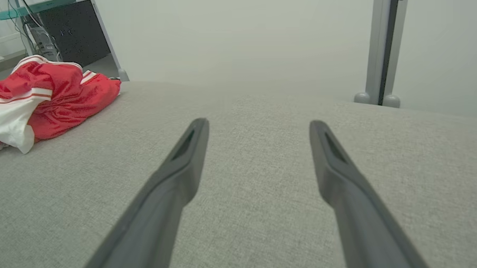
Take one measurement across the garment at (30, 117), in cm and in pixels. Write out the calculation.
Actual size ≈ 10.9 cm
Edge pixels: (7, 76), (43, 140)
Apparent size = sqrt((43 - 7)^2 + (140 - 76)^2) = 73 px
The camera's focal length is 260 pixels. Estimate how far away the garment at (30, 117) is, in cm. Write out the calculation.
Distance = focal length * actual size / apparent size = 260 * 10.9 / 73 = 38.8 cm
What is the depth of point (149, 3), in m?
0.852
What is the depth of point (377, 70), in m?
0.641
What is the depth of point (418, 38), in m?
0.562
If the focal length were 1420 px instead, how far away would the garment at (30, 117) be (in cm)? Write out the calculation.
Distance = focal length * actual size / apparent size = 1420 * 10.9 / 73 = 212.0 cm
